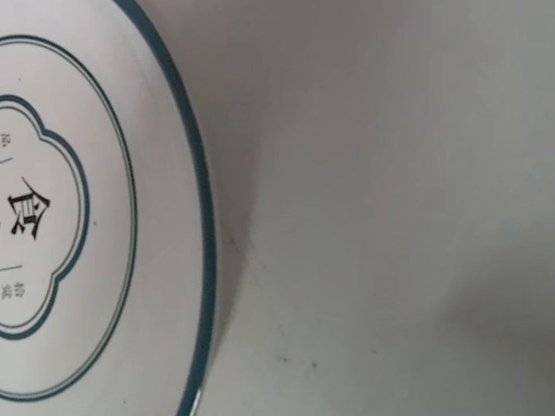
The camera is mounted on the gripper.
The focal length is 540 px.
camera-to-point x=103, y=66 distance (centimetres): 16.1
point x=21, y=334 vs point x=314, y=365 nearer camera: point x=314, y=365
point x=282, y=109 z-depth (centimetres): 14.0
Euclidean point x=282, y=109–point x=276, y=155 (centimetres): 1.1
